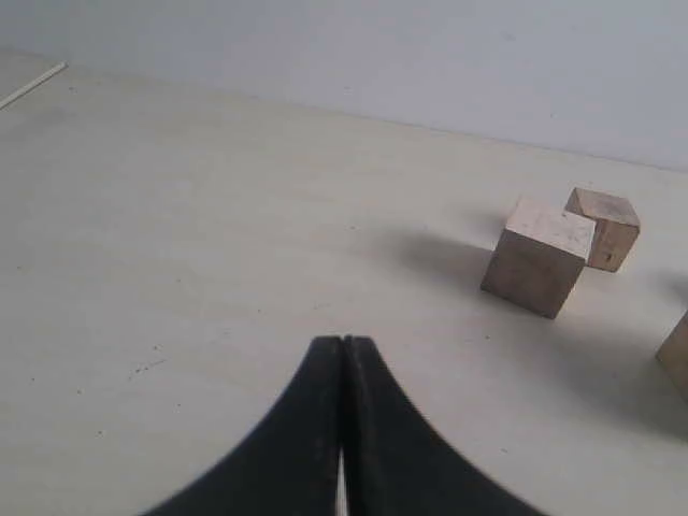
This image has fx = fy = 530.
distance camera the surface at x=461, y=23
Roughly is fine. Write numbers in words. sixty centimetres
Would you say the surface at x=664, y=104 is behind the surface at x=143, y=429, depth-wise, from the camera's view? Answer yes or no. yes
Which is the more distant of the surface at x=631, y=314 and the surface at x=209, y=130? the surface at x=209, y=130
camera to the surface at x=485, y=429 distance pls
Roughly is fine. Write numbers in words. thirty-one centimetres
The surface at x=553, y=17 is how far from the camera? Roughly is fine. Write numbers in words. fifty-eight centimetres
